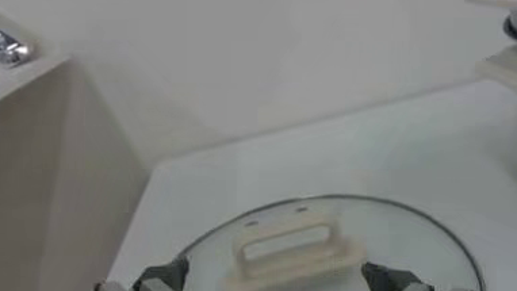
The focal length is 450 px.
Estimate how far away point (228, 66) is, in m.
0.67
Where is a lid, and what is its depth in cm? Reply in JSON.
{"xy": [278, 261], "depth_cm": 35.5}
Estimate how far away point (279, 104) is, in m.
0.69
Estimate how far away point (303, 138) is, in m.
0.65
